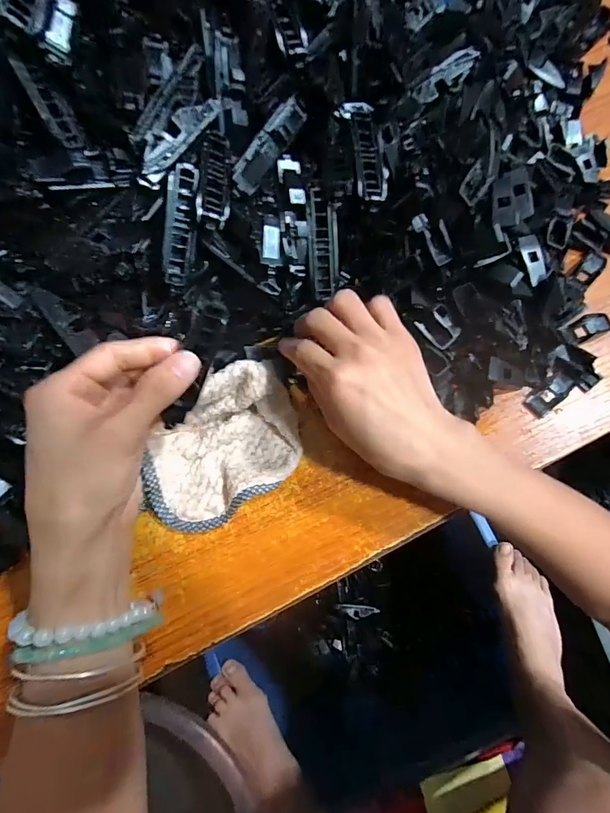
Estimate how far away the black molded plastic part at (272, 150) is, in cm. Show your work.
Edges: (300, 102), (237, 187)
Actual size ≈ 7.2 cm
Size in the image = √((300 - 237)² + (187 - 102)²) = 106 px
Focal length ≈ 410 px
Depth = focal length × actual size / size in the image = 410 × 7.2 / 106 = 27.8 cm
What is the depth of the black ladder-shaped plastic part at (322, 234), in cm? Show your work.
Edges: (317, 182), (322, 301)
Actual size ≈ 8.5 cm
Size in the image = √((322 - 317)² + (301 - 182)²) = 119 px
Depth = focal length × actual size / size in the image = 410 × 8.5 / 119 = 29.3 cm
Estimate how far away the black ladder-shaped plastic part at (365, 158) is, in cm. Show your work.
Edges: (351, 102), (376, 202)
Actual size ≈ 7.3 cm
Size in the image = √((376 - 351)² + (202 - 102)²) = 103 px
Depth = focal length × actual size / size in the image = 410 × 7.3 / 103 = 29.1 cm
